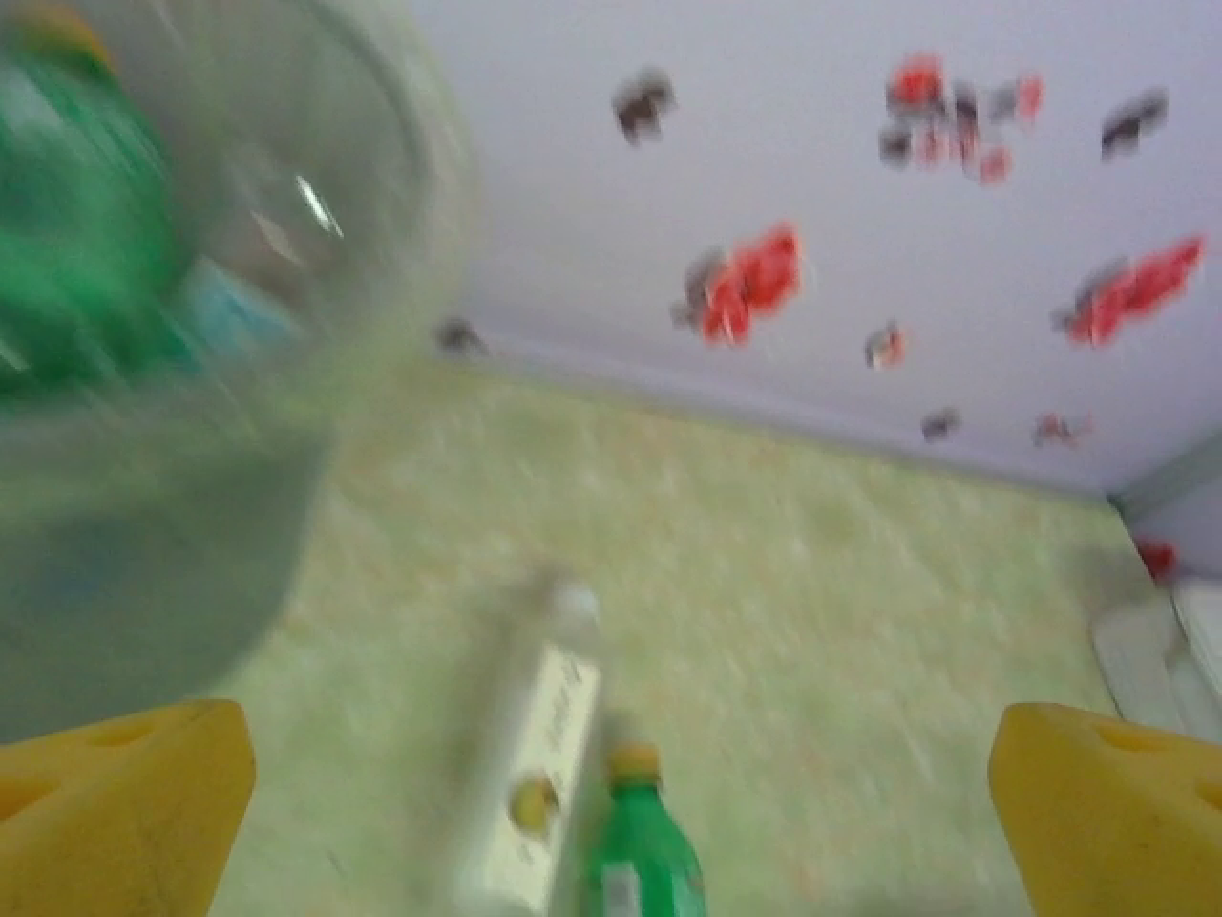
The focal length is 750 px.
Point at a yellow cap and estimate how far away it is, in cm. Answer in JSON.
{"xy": [634, 763], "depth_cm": 41.5}
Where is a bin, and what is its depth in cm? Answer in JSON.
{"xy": [210, 501], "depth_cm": 24.9}
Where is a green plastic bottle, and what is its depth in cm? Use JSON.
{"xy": [646, 868], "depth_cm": 36.9}
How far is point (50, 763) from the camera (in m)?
0.072
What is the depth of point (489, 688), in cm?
44.9
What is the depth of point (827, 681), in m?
0.551
